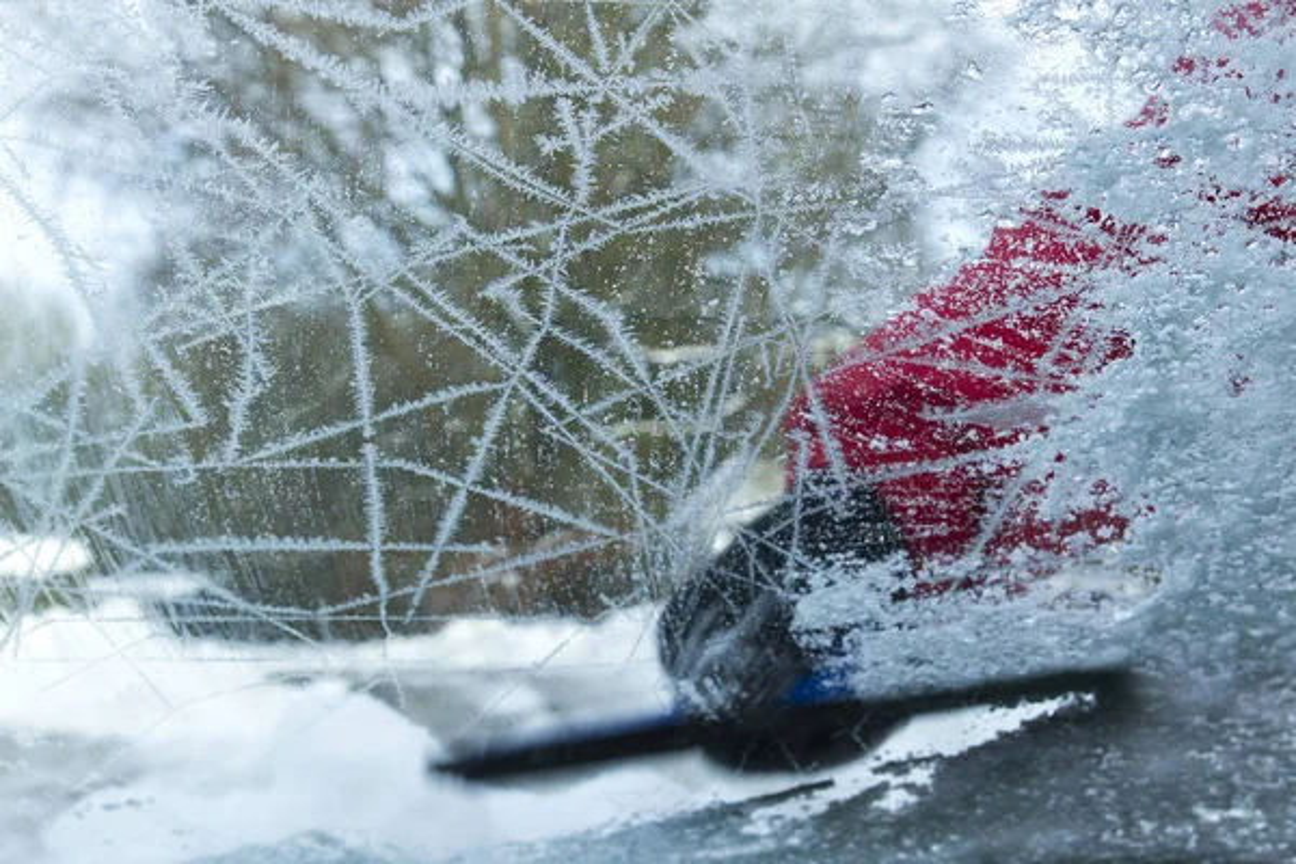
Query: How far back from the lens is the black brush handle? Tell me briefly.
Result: Close to 88.1 centimetres.
